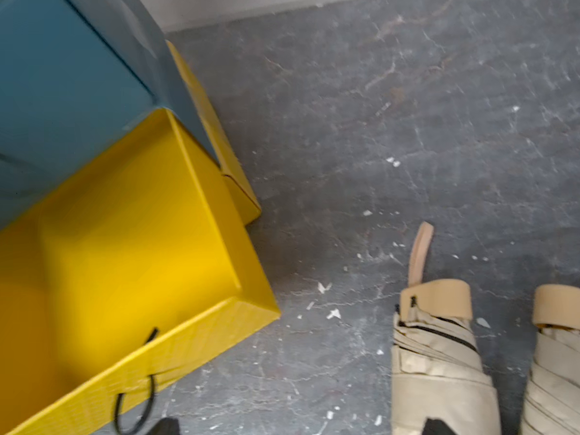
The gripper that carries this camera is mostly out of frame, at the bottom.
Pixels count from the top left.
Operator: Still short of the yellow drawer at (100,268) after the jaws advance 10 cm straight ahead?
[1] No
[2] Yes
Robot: 2
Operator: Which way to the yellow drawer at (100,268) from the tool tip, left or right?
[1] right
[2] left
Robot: 2
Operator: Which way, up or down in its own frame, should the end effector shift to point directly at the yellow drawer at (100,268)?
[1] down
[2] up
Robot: 1
